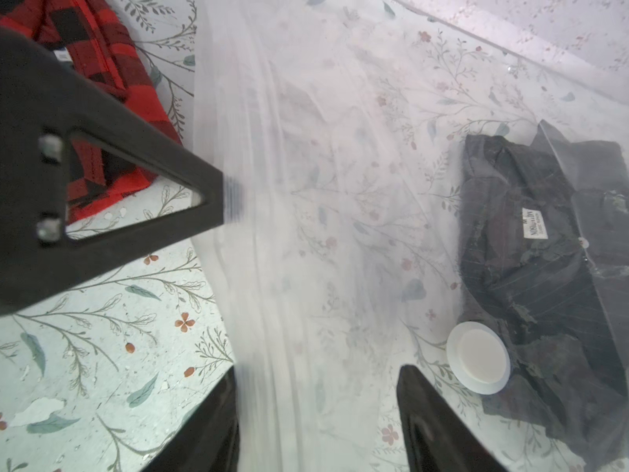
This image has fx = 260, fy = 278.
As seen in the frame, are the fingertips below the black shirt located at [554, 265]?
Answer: yes
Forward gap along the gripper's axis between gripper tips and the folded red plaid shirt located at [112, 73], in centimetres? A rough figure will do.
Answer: 21 centimetres
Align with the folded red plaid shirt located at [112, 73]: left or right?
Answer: left
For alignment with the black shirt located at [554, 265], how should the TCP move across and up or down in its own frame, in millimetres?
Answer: right: 233 millimetres / down: 61 millimetres
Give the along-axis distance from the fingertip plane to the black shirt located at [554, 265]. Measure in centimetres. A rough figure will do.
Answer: 17 centimetres
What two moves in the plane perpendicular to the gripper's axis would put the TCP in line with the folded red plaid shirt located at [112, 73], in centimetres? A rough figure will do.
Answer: left: 20 centimetres / up: 10 centimetres
